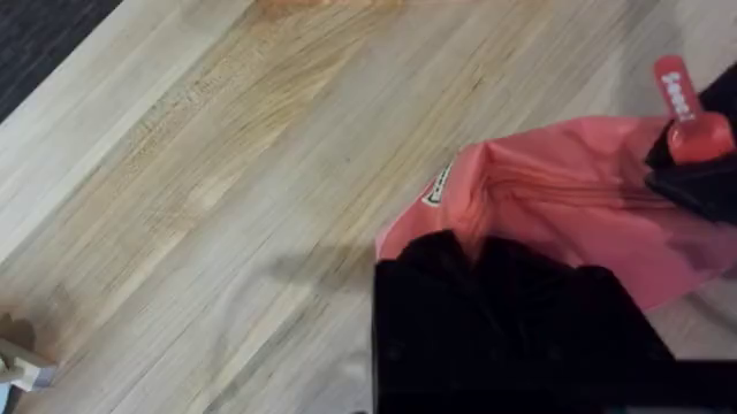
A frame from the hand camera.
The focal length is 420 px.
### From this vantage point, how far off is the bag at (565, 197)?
199 mm

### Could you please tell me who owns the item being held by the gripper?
Sorry, the photo can't show that.

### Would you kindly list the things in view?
Wooden surface, pinkish-red fabric item, black gripper, red-tipped finger, partial object at left edge.

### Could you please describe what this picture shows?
A black gripper with a red-tipped finger is at a pinkish-red fabric item on a light wooden surface, with part of another object at the left edge.

